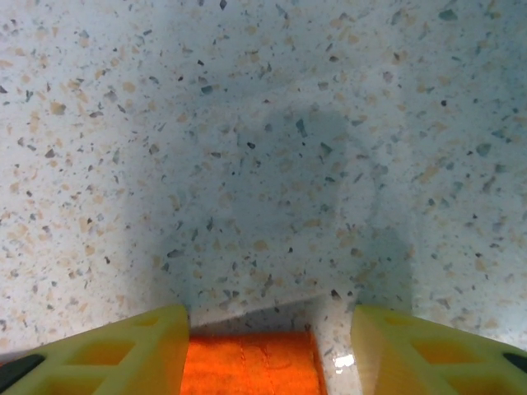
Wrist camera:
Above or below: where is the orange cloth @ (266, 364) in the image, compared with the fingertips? The orange cloth @ (266, 364) appears below the fingertips in the image.
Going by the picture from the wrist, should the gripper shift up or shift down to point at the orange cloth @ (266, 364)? Down, in the image.
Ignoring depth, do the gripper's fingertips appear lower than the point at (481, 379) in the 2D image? No.
